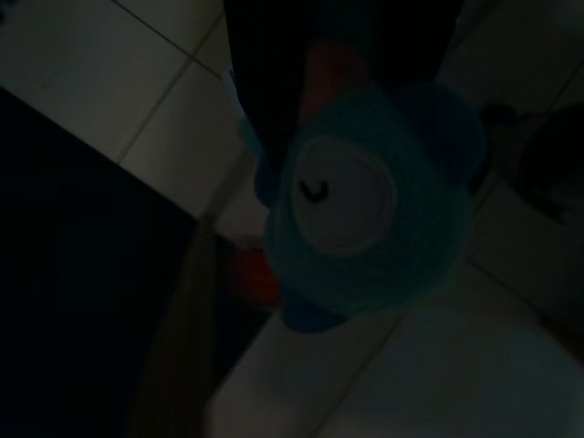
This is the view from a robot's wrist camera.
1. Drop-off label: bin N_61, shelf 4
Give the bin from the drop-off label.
Bin N_61
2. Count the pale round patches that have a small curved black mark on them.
There is one such patch in view.
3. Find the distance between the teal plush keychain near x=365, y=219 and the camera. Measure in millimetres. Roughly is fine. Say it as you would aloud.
Seventy-nine millimetres
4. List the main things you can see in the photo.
A teal plush toy with blue parts, a pale tiled floor, a dark flat area on the left, a blurry red-orange object and a dark rounded object on the right.
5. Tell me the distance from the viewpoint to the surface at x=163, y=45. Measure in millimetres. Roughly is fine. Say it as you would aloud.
Six hundred eighty-three millimetres
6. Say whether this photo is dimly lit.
Yes, it is.
